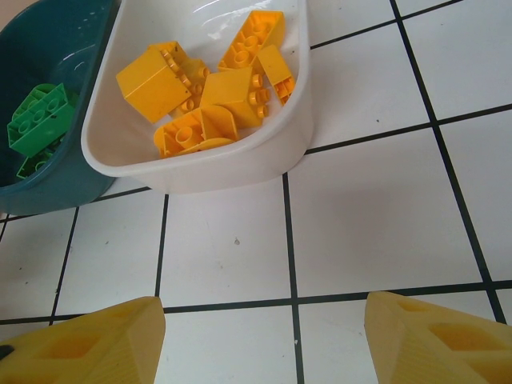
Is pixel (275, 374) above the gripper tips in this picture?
No.
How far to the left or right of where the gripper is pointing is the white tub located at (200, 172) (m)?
Looks like 0.037 m to the left.
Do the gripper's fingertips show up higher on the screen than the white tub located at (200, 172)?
No.
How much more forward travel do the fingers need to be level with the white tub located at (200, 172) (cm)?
That'd be 11.6 cm.
